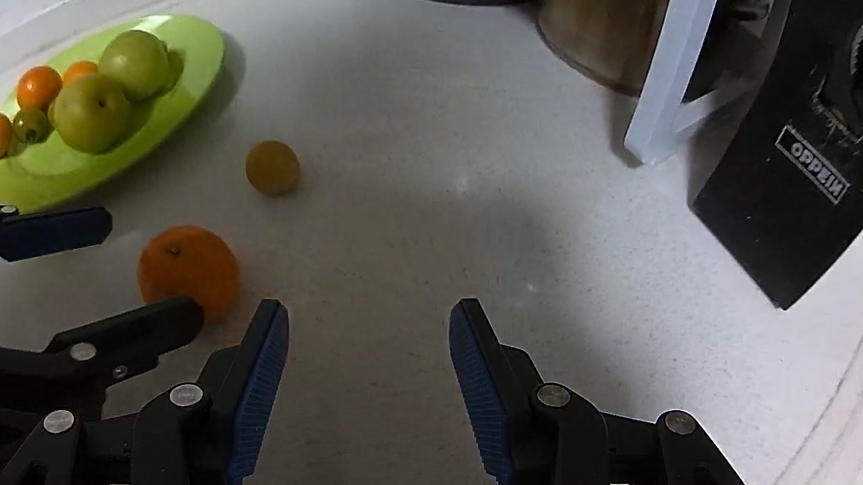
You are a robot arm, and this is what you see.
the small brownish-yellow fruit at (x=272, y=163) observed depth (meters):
0.209
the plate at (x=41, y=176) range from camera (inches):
9.4
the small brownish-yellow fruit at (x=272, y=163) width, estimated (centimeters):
2.7
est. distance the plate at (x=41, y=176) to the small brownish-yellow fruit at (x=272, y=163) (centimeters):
17.3
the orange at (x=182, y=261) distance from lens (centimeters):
15.8
